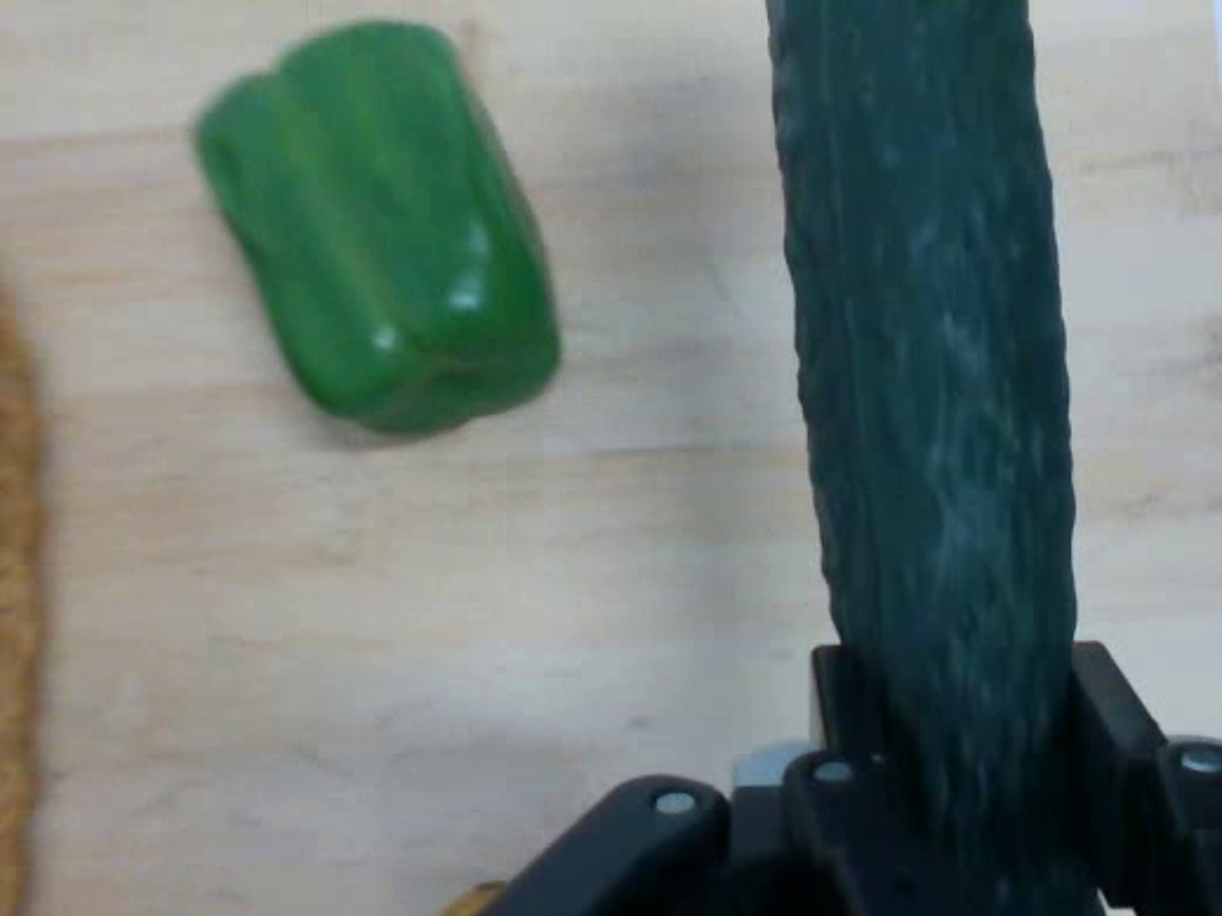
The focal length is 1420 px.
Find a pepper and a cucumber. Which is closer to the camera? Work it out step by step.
Pepper: at (387, 229), depth ~ 29.4 cm
Cucumber: at (935, 401), depth ~ 17.2 cm
Comparison: 17.2 < 29.4
Closer to the camera: cucumber
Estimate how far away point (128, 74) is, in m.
0.36
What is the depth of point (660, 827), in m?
0.14
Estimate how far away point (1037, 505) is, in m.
0.17
